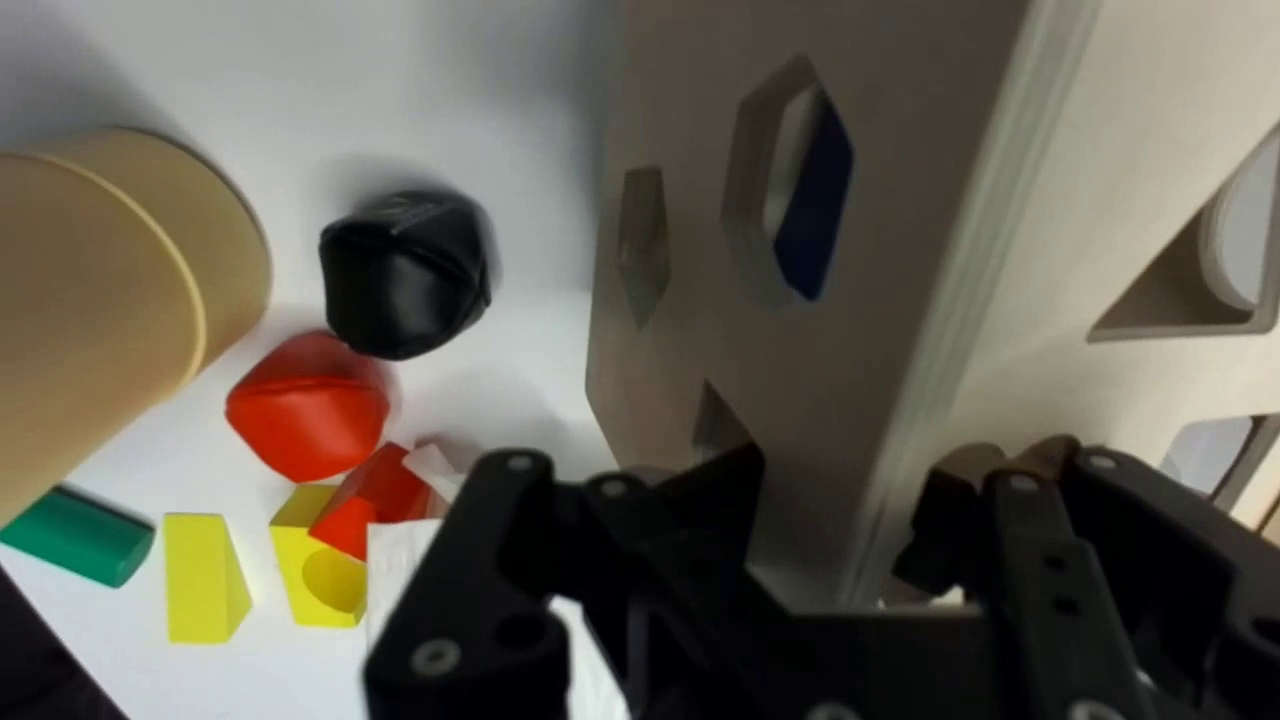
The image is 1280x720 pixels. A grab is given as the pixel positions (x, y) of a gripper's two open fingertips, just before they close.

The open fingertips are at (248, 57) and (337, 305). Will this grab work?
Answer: No

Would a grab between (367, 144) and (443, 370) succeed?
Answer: Yes

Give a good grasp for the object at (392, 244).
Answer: [[411, 161], [429, 360]]

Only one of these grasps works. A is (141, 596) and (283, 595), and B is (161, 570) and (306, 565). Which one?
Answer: A

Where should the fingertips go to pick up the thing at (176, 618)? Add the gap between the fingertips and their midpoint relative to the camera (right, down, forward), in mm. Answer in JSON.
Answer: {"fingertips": [[143, 601], [278, 572]], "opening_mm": 80, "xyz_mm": [-218, 112, 367]}

